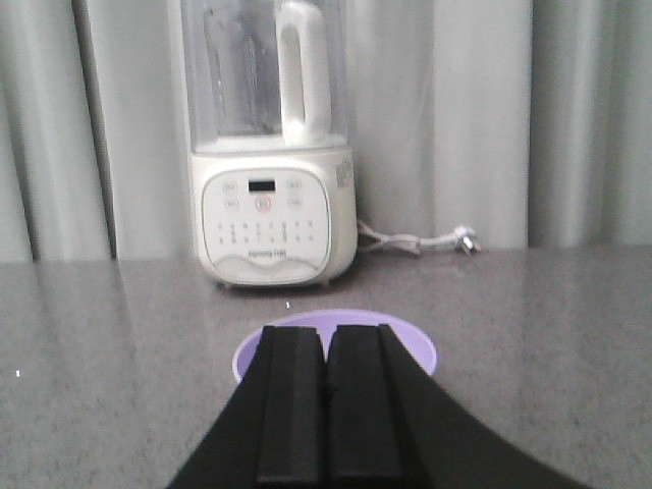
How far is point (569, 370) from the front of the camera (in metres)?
0.41

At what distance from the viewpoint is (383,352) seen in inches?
3.98

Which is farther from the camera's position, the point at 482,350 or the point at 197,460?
the point at 482,350

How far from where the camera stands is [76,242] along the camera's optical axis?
80.4 cm

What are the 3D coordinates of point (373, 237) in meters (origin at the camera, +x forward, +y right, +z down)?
(0.756, 0.075, 0.013)

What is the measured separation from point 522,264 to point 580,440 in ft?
1.23

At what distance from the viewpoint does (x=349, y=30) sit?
0.70 meters

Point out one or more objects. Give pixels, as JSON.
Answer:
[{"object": "bowl", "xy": [408, 341]}]

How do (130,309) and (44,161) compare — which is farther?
(44,161)

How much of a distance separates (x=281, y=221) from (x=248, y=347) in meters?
0.24

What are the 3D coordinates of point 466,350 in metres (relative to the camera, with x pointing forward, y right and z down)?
(0.445, 0.125, 0.108)

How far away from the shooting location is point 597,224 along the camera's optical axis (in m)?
0.76

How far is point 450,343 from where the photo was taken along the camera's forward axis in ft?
1.51

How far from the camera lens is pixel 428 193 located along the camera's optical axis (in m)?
0.75

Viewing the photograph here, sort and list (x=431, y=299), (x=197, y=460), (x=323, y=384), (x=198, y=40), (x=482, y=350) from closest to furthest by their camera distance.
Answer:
1. (x=197, y=460)
2. (x=323, y=384)
3. (x=482, y=350)
4. (x=431, y=299)
5. (x=198, y=40)

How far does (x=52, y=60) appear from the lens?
734mm

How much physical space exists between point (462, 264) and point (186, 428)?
1.450 ft

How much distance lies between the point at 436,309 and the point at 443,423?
0.48 meters
